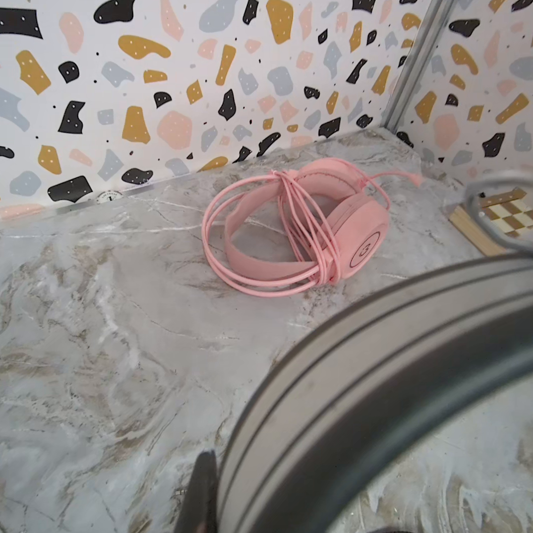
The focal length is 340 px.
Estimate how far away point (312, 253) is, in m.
0.427
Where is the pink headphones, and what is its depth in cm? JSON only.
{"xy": [339, 239], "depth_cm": 38.4}
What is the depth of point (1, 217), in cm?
47.0
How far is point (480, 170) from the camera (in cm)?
64.5
